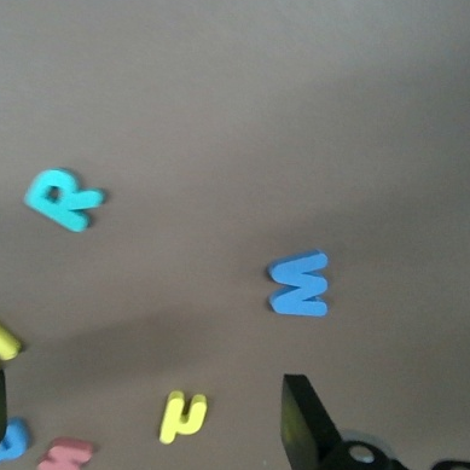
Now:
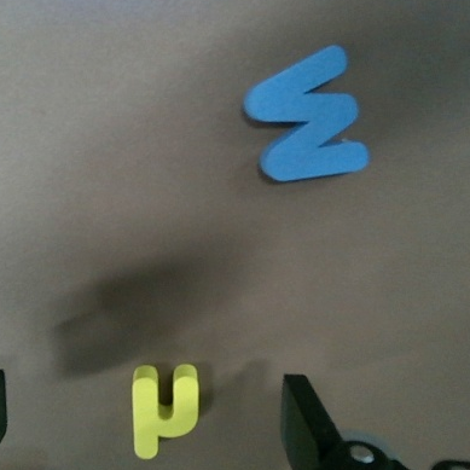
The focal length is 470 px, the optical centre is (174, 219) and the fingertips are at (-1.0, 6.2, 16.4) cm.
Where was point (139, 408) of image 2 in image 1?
[169, 414]
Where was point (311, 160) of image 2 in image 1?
[297, 306]
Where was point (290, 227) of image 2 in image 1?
[278, 335]
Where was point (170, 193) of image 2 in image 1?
[217, 303]
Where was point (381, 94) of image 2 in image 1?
[341, 280]
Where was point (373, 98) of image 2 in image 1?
[337, 283]
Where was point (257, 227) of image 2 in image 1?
[260, 331]
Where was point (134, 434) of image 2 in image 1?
[162, 427]
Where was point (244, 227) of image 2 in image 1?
[253, 329]
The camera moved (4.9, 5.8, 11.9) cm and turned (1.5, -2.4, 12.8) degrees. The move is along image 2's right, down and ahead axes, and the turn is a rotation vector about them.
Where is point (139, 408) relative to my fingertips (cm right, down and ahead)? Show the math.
Same point in image 1: (169, 414)
Lens distortion: small
With the camera's turn undone = (169, 414) rotated by (-1.5, 2.4, -12.8) degrees = (234, 423)
Parallax in x = 234 − 139 = 95 px
Pixels from centre = 234 − 174 = 60 px
Depth = (focal length × move right − pixels from centre × move ahead) ÷ parallax = (470 × 4.9 − 60 × 11.9) ÷ 95 = (2303 − 714) ÷ 95 = 1589 ÷ 95 = 16.7 cm
Right of the camera = (x − centre x) × depth ÷ focal length = (139 − 174) × 16.7 ÷ 470 = -1.2 cm
Down from the camera = (y − centre y) × depth ÷ focal length = (408 − 219) × 16.7 ÷ 470 = 6.7 cm
From the fingertips = (right, down, depth) − fingertips = (-1.2, 6.7, 16.7) − (-1.0, 6.2, 16.4) = (-0.2, 0.5, 0.3) cm
Would the fingertips close on that exact spot? yes
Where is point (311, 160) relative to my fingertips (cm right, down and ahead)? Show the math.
Same point in image 1: (297, 306)
Lens distortion: small
With the camera's turn undone = (297, 306) rotated by (-1.5, 2.4, -12.8) degrees = (337, 288)
Parallax in y = 288 − 160 = 128 px
Pixels from centre = 288 − 219 = 69 px
Depth = (focal length × move down − pixels from centre × move ahead) ÷ parallax = (470 × 5.8 − 69 × 11.9) ÷ 128 = (2726 − 821.1) ÷ 128 = 1904.9 ÷ 128 = 14.9 cm
Right of the camera = (x − centre x) × depth ÷ focal length = (311 − 174) × 14.9 ÷ 470 = 4.3 cm
Down from the camera = (y − centre y) × depth ÷ focal length = (160 − 219) × 14.9 ÷ 470 = -1.9 cm
From the fingertips = (right, down, depth) − fingertips = (4.3, -1.9, 14.9) − (-1.0, 6.2, 16.4) = (5.3, -8.1, -1.5) cm
Would the fingertips close on that exact spot? no
